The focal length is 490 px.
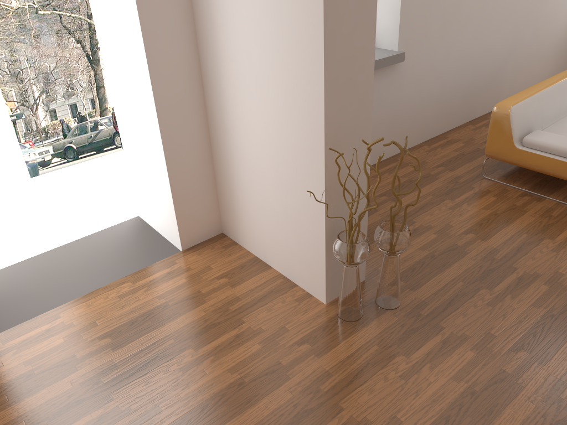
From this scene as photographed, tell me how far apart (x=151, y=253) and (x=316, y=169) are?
87.3 inches

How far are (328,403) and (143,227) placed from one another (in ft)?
7.77

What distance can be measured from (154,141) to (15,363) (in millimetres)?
1523

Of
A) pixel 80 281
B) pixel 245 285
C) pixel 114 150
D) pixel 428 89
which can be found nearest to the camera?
pixel 245 285

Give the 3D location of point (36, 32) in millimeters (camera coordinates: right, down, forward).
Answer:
(-2177, -1587, 4323)

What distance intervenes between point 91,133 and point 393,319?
3.63 meters

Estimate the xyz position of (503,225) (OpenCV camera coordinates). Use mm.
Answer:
(1620, 96, 3615)

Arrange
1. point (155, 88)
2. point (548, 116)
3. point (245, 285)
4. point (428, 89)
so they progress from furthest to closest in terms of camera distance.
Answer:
point (428, 89)
point (548, 116)
point (245, 285)
point (155, 88)

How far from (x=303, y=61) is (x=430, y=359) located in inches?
64.7

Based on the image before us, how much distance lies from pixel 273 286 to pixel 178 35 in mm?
1640

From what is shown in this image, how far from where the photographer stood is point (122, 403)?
2.41 m

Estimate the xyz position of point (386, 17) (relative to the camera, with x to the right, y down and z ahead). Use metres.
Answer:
(0.89, -1.68, 4.23)

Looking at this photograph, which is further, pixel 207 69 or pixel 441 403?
pixel 207 69

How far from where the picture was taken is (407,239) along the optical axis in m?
2.63

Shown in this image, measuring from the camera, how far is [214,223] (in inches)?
143

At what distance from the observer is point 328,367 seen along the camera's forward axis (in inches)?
99.9

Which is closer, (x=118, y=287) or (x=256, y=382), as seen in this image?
(x=256, y=382)

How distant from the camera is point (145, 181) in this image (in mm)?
3611

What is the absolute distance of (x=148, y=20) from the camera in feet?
9.12

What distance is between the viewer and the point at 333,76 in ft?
7.56

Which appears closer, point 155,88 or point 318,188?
point 318,188

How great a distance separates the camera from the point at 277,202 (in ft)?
9.75

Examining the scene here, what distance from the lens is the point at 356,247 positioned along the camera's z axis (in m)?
2.54
